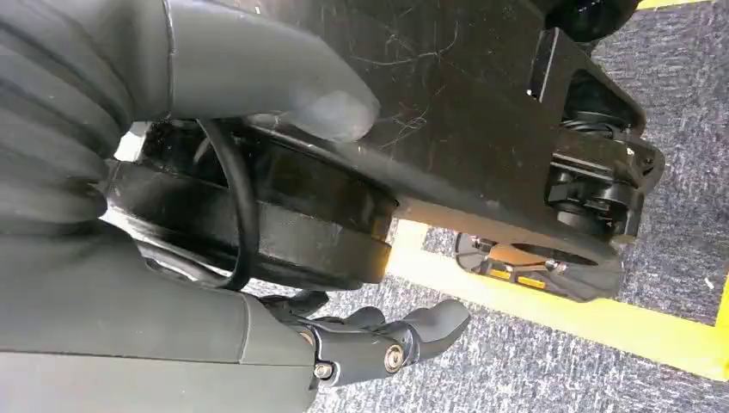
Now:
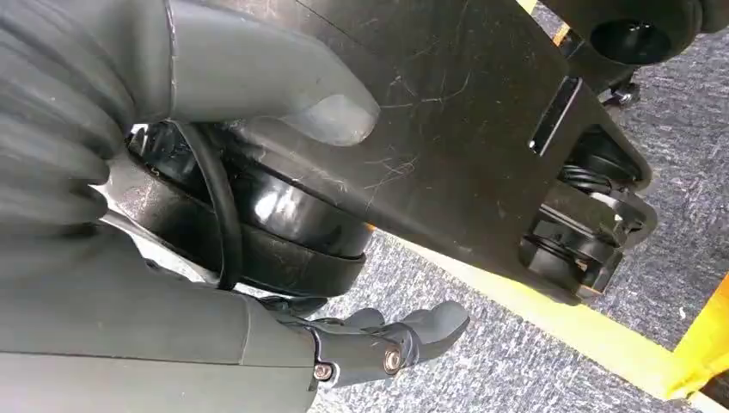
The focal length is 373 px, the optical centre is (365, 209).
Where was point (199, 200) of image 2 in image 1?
[213, 182]
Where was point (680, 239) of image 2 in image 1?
[681, 211]
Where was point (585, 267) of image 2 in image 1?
[610, 221]
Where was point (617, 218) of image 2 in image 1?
[629, 152]
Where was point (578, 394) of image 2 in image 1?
[634, 396]
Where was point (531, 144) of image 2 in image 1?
[529, 92]
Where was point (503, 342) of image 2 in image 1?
[538, 359]
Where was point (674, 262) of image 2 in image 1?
[683, 235]
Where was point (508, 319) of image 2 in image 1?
[537, 333]
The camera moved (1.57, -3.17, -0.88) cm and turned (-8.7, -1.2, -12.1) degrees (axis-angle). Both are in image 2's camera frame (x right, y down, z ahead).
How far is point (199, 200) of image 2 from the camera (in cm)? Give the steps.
Same point in image 1: (213, 182)
Lens distortion: small
Corrected for the turn = (213, 182) rotated by (8.7, 1.2, 12.1) degrees = (233, 93)
Shift in y = 93 - 200 = -107 px
Pixels from centre = 93 - 209 = -116 px
Depth = (focal length × move down - pixels from centre × move ahead) / shift = (373 × (-3.17) - (-116) × (-0.88)) / (-107) = (-1182.41 - 102.08) / (-107) = -1284.49 / (-107) = 12.0 cm
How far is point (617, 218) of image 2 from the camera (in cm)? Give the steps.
Same point in image 1: (629, 152)
Lens distortion: small
Corrected for the turn = (629, 152) rotated by (8.7, 1.2, 12.1) degrees = (660, 152)
Shift in y = 152 - 218 = -66 px
Pixels from centre = 152 - 209 = -57 px
Depth = (focal length × move down - pixels from centre × move ahead) / shift = (373 × (-3.17) - (-57) × (-0.88)) / (-66) = (-1182.41 - 50.16) / (-66) = -1232.57 / (-66) = 18.7 cm
